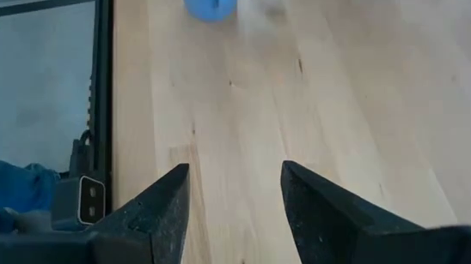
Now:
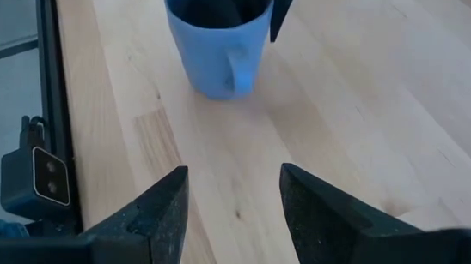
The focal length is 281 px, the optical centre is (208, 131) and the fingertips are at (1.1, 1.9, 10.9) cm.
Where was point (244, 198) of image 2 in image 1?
[252, 247]
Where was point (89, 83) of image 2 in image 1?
[133, 104]
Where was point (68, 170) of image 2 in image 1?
[105, 190]
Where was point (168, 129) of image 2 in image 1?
[197, 166]
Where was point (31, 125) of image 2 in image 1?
[80, 147]
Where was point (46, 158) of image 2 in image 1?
[90, 184]
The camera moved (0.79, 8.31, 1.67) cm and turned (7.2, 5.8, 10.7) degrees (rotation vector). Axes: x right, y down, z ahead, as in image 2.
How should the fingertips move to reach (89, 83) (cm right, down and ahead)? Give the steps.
Match in image 1: (133, 104)
Lens distortion: small
With the camera's turn undone = (133, 104) rotated by (-7.2, -5.8, -10.7) degrees = (101, 156)
Parallax in y = 156 - 83 = 73 px
Pixels from centre = 156 - 131 = 25 px
Depth = (focal length * move down - pixels from centre * move ahead) / parallax = (281 * 8.31 - 25 * 1.67) / 73 = (2335.11 - 41.75) / 73 = 2293.36 / 73 = 31.4 cm
Right of the camera = (x - centre x) * depth / focal length = (89 - 208) * 31.4 / 281 = -13.3 cm
Down from the camera = (y - centre y) * depth / focal length = (83 - 131) * 31.4 / 281 = -5.4 cm
From the fingertips = (right, down, depth) - fingertips = (-13.3, -5.4, 31.4) - (1.1, 1.9, 10.9) = (-14.4, -7.3, 20.5) cm
Between the fingers? no
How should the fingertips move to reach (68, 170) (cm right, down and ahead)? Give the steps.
Match in image 1: (105, 190)
Lens distortion: small
With the camera's turn undone = (105, 190) rotated by (-7.2, -5.8, -10.7) degrees = (84, 254)
Parallax in y = 254 - 170 = 84 px
Pixels from centre = 254 - 131 = 123 px
Depth = (focal length * move down - pixels from centre * move ahead) / parallax = (281 * 8.31 - 123 * 1.67) / 84 = (2335.11 - 205.41) / 84 = 2129.7 / 84 = 25.4 cm
Right of the camera ≈ -12.8 cm
Down from the camera ≈ 3.6 cm
From the fingertips = (right, down, depth) - fingertips = (-12.8, 3.6, 25.4) - (1.1, 1.9, 10.9) = (-13.9, 1.7, 14.5) cm
Between the fingers? no
